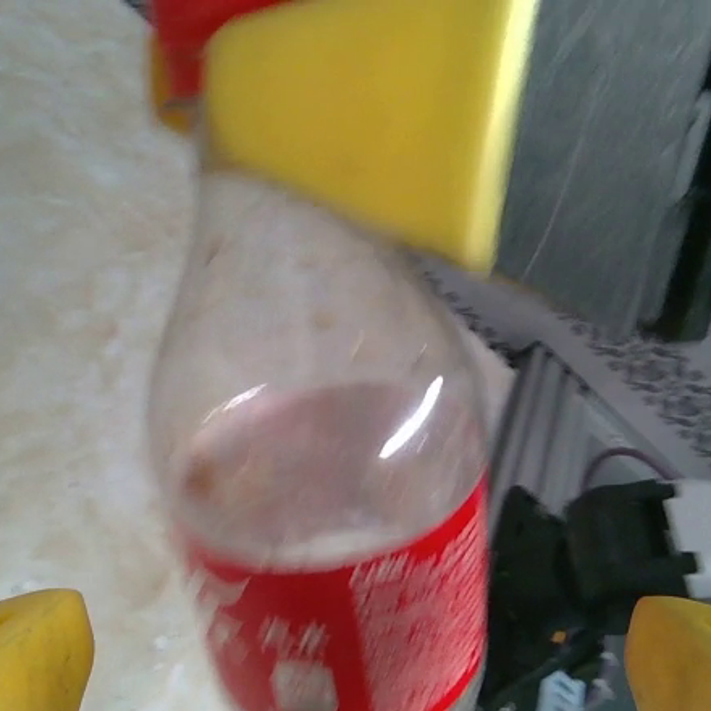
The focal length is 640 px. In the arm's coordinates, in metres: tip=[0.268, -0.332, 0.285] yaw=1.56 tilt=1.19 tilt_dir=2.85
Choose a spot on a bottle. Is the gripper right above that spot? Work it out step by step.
Bottle: at (320, 440)
Where the gripper would land: (286, 657)
Gap right in the image ≈ -0.009 m, after correcting for the viewing angle (in raw pixels, the point is right of the landing spot)
Gap up in the image ≈ 0.028 m
Image right, in the arm's axes = (cos(yaw), sin(yaw)) = (cos(1.56), sin(1.56)) = (0.011, 1.000)
Image up, in the arm's axes = (-sin(yaw), cos(yaw)) = (-1.000, 0.011)
Move = gap right × image right + gap up × image up = -0.009 × (0.011, 1.000) + 0.028 × (-1.000, 0.011) = (-0.028, -0.009) m
New position = tip + move = (0.268, -0.332) + (-0.028, -0.009) = (0.240, -0.341) m
Length of the move = √((-0.028)² + (-0.009)²) = 0.029 m
Lined up (within 0.02 m)? 0.029 ≥ 0.02, so no
